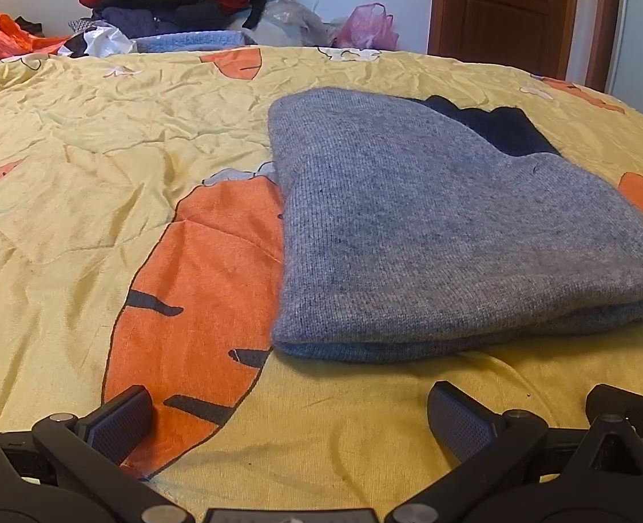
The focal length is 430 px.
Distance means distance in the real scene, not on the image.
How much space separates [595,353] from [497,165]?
142 millimetres

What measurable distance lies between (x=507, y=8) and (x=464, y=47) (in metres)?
0.377

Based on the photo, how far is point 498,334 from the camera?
0.159 m

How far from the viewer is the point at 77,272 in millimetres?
192

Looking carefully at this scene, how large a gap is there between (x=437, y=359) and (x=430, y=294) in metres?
0.025

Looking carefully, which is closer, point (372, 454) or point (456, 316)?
point (372, 454)

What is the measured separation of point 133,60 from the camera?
0.587 metres

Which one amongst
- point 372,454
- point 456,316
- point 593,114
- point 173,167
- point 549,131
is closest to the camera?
point 372,454

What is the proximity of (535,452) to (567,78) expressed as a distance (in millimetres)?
2808

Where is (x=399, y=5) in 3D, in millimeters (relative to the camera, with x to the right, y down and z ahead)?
(449, -1411, 2036)

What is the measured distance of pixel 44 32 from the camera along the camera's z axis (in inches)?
77.58

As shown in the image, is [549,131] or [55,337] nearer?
[55,337]

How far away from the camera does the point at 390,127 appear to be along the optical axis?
0.241 meters

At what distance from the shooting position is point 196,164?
291 millimetres

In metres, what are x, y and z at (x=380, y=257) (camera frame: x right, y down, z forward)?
(0.024, -0.002, 0.174)

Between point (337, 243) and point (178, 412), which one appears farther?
point (337, 243)

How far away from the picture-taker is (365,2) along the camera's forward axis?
202.6 cm

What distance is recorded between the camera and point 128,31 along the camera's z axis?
51.97 inches

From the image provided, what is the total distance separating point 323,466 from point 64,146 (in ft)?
1.158

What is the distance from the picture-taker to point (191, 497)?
0.370ft

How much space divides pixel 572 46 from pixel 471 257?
2.722 metres

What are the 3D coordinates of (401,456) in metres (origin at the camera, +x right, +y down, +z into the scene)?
(0.027, 0.063, 0.129)

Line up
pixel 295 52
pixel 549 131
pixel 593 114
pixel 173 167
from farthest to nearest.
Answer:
pixel 295 52 → pixel 593 114 → pixel 549 131 → pixel 173 167
